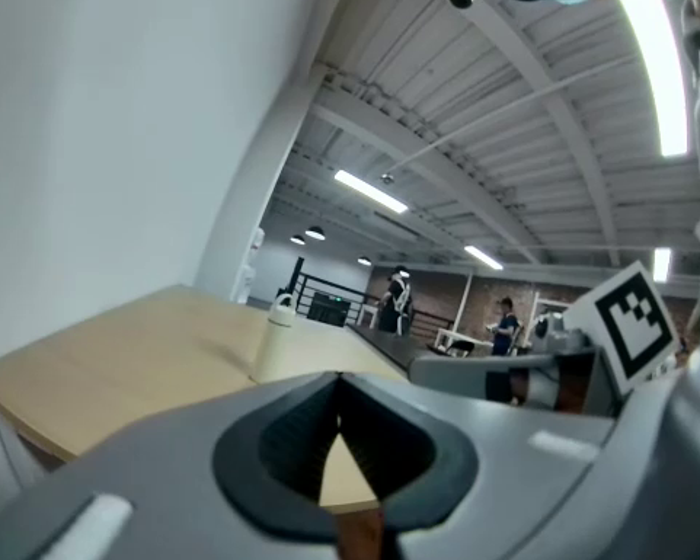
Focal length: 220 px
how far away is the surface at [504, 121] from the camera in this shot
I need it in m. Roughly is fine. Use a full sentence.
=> Seen from the camera, the surface at [504, 121] lies at a depth of 1.5 m.
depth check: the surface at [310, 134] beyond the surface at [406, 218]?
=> no
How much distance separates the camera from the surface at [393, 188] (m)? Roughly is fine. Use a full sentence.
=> Judging by eye, the surface at [393, 188] is 3.4 m from the camera.
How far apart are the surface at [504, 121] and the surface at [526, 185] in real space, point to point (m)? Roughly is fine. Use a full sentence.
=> A string stretched from the surface at [504, 121] to the surface at [526, 185] would measure 1.1 m.
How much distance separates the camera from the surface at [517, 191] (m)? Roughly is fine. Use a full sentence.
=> From the lens, the surface at [517, 191] is about 2.4 m away.
